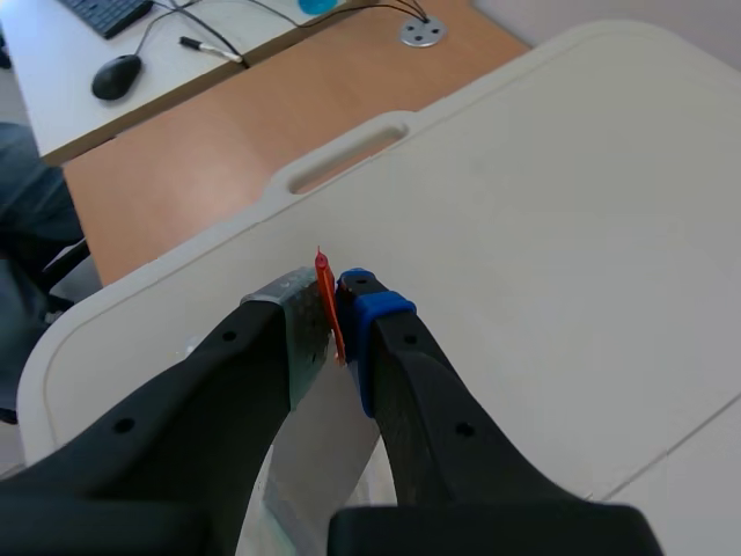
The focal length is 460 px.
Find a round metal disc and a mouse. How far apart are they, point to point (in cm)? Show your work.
Round metal disc: pixel (417, 30), depth: about 73.2 cm
Mouse: pixel (114, 78), depth: about 73.7 cm
Difference in the image plane: about 50.4 cm
Depth difference = 73.7 - 73.2 = 0.5 cm
Total distance = sqrt(difference in the image plane^2 + depth difference^2) = sqrt(50.4^2 + 0.5^2) = 50.4 cm
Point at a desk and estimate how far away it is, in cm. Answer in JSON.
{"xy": [52, 97], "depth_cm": 77.2}
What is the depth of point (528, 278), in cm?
27.6
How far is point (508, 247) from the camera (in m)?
0.29
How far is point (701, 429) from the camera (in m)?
0.22
